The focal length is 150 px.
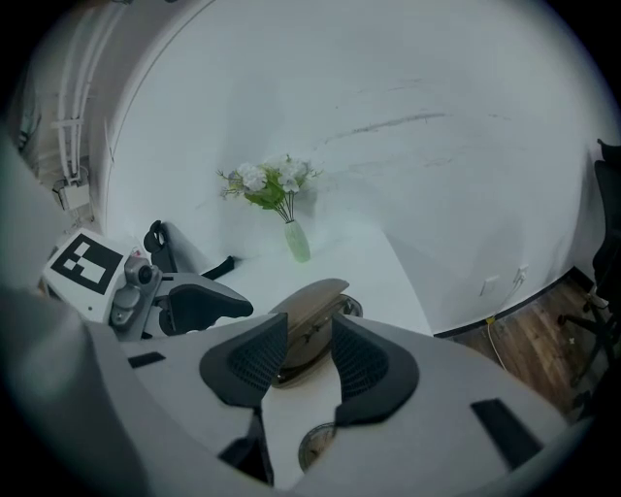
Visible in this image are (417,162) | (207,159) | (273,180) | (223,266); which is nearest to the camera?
(273,180)

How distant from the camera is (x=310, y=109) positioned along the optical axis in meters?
0.320

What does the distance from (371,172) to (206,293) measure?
45.1 cm

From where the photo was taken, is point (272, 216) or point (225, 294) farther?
point (272, 216)

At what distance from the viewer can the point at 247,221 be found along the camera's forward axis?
1.755ft

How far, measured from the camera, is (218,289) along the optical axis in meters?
0.153

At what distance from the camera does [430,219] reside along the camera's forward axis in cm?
38.7

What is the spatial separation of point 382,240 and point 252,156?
479 millimetres

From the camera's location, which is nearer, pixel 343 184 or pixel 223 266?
pixel 343 184

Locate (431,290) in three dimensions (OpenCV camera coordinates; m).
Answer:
(0.500, 0.193, 0.499)

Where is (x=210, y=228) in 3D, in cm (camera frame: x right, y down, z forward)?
(-46.8, -7.4, 59.4)

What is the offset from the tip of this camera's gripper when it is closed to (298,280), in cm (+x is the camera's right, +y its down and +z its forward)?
(-2.9, 4.1, 27.2)

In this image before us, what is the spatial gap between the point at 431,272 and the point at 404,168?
39.4cm

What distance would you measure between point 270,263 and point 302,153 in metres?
0.373

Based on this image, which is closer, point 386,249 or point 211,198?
point 386,249

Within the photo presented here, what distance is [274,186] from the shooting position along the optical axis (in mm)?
314

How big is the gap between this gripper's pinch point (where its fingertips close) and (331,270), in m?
0.266

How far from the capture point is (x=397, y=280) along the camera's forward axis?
0.252 metres

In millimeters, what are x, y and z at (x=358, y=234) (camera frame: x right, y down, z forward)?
(153, -33, 467)

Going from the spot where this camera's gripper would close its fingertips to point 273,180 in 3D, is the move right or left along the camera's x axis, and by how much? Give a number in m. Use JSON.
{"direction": "left", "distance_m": 0.073}

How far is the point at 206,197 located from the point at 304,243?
0.479 meters

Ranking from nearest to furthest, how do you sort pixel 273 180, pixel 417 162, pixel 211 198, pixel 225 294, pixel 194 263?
pixel 225 294
pixel 273 180
pixel 417 162
pixel 211 198
pixel 194 263

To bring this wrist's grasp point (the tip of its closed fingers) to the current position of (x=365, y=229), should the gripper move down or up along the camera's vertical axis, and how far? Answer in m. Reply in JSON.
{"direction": "up", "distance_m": 0.101}

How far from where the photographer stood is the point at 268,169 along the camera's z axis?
10.31 inches

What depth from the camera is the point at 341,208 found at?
1.451ft

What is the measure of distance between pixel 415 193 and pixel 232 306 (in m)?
0.502

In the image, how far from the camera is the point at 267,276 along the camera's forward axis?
1.460 ft
